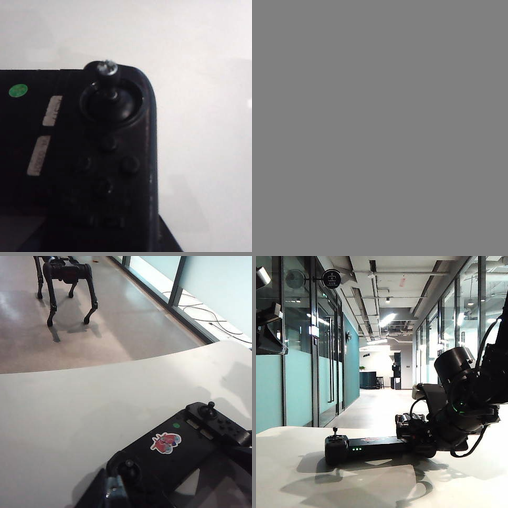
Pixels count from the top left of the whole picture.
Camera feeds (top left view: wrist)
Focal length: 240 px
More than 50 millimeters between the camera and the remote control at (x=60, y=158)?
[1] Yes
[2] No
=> [1] Yes
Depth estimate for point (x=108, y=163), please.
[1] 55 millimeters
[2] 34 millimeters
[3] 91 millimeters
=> [3] 91 millimeters
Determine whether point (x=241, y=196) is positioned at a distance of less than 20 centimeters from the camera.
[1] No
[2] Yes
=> [2] Yes
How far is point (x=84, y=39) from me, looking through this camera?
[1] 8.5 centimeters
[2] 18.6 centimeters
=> [2] 18.6 centimeters
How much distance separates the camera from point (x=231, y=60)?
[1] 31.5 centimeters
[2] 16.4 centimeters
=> [2] 16.4 centimeters
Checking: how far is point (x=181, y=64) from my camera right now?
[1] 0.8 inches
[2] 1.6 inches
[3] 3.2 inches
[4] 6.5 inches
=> [4] 6.5 inches
